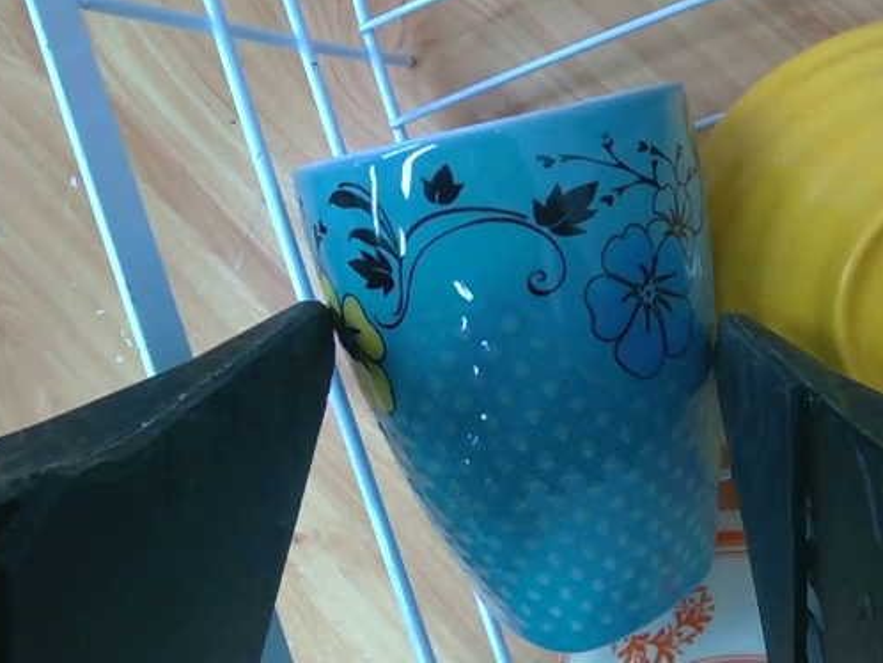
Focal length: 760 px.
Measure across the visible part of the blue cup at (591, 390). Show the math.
Real span ≈ 6.1 cm
Edges: (381, 432), (709, 367)
Span in the image = √((709 − 381)² + (432 − 367)²) = 334 px
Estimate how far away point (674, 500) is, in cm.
14.1
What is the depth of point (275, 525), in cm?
12.0
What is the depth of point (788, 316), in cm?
15.0
